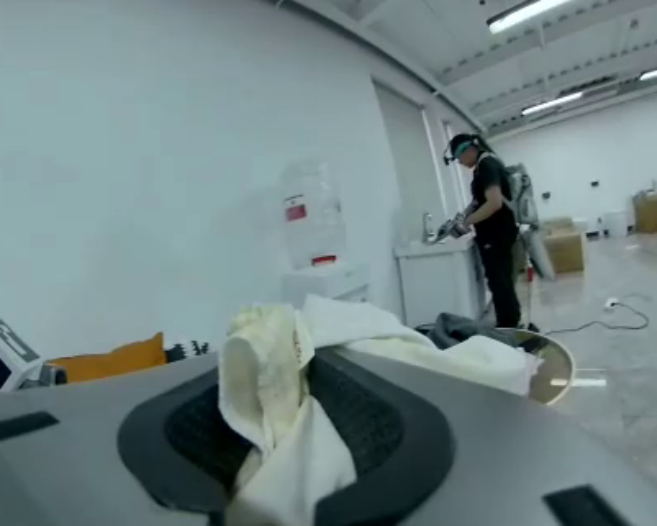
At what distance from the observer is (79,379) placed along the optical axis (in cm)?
47.2

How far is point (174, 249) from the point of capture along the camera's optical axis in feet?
2.715

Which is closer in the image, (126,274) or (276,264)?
(126,274)

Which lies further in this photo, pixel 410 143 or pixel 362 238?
pixel 410 143

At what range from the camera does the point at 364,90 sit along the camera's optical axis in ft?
5.912

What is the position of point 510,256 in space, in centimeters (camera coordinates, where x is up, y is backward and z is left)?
(1.4, -155.9, -125.1)

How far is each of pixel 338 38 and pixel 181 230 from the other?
2103 mm

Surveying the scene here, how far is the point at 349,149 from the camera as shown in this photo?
62.06 inches

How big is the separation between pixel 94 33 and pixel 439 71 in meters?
3.802

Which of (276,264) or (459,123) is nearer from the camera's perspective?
(276,264)

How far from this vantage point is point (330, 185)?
1026 mm

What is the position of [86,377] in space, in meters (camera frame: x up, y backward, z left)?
(-0.356, -0.485, 0.660)

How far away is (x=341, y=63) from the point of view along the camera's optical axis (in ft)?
5.343

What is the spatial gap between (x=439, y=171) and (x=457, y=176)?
54.7 centimetres

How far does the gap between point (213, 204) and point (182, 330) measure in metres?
0.525

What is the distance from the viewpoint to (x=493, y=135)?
181.07 inches

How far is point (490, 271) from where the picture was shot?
5.414ft

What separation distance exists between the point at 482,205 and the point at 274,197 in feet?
4.346

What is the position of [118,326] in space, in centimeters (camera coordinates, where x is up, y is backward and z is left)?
(-24.8, -68.0, 71.2)

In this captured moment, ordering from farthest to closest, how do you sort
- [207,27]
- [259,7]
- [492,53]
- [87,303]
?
[492,53]
[259,7]
[207,27]
[87,303]

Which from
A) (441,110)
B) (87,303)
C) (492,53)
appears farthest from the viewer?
(441,110)

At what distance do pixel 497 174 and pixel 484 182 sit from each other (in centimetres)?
10.2

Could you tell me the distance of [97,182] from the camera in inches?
24.45
